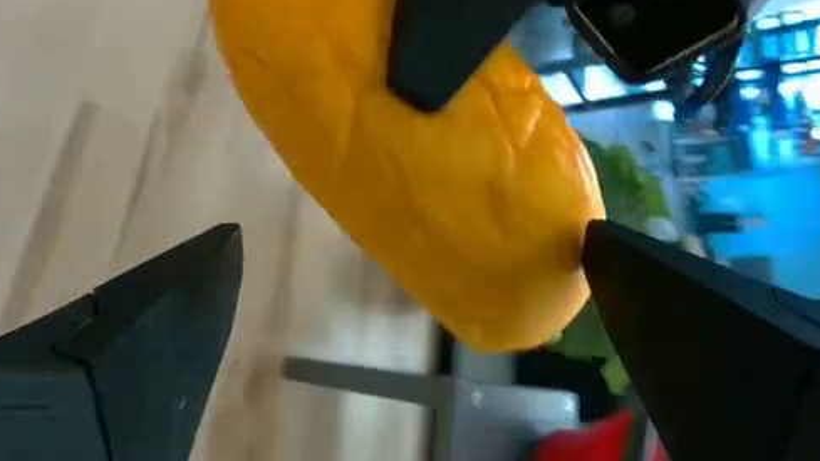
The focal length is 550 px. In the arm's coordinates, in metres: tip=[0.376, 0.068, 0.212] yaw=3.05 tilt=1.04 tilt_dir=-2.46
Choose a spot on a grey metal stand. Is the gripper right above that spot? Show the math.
Grey metal stand: at (495, 418)
Where the gripper would land: (427, 251)
Error right in the image ≈ 0.239 m
Error up in the image ≈ -0.072 m
Image right, in the arm's axes = (cos(yaw), sin(yaw)) = (cos(3.05), sin(3.05)) = (-0.996, 0.091)
Image up, in the arm's axes = (-sin(yaw), cos(yaw)) = (-0.091, -0.996)
Move = error right * image right + error up * image up = 0.239 * (-0.996, 0.091) + (-0.072) * (-0.091, -0.996) = (-0.231, 0.093) m
Target = tip + move = (0.376, 0.068) + (-0.231, 0.093) = (0.145, 0.161) m
Length of the move = sqrt((-0.231)^2 + 0.093^2) = 0.249 m
Lined up (within 0.02 m)? 0.249 >= 0.02, so no
